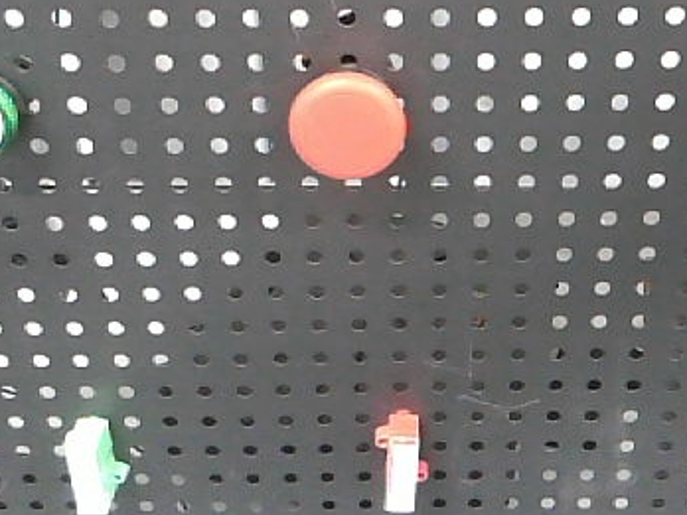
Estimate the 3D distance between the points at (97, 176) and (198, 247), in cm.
4.5
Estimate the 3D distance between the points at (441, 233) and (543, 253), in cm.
4.0
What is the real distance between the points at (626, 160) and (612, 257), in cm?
4.1
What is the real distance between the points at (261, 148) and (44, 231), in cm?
9.1
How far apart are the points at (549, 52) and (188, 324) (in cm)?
17.5
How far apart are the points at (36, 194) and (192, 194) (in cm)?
5.7
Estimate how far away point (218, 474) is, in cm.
41.5
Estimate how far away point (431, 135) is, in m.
0.35
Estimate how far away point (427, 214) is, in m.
0.36
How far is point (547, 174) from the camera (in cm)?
35.2
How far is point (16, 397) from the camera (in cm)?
40.0
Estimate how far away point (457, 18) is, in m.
0.33
